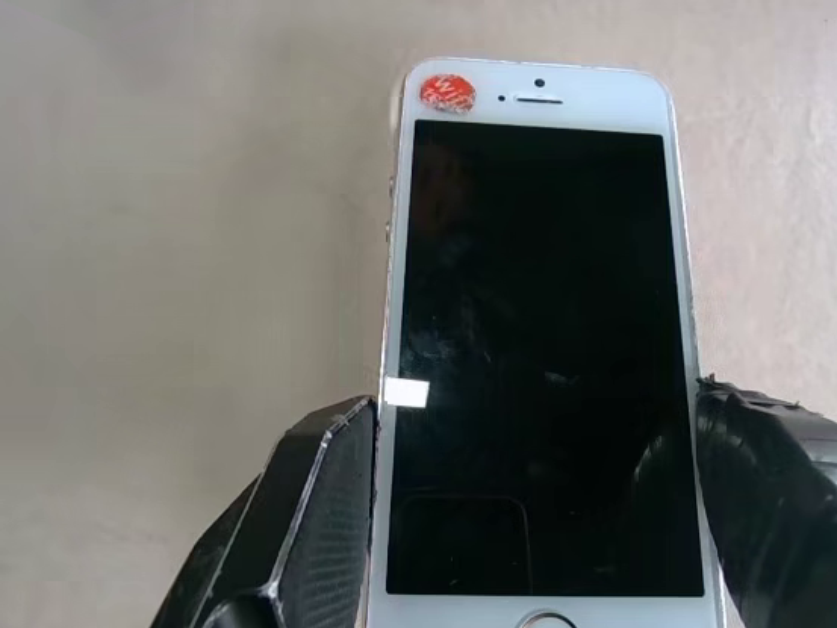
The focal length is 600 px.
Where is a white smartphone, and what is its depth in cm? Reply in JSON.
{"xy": [547, 574], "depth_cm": 9.3}
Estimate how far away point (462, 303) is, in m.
0.11
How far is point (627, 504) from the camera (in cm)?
9.7
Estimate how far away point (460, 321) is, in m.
0.11
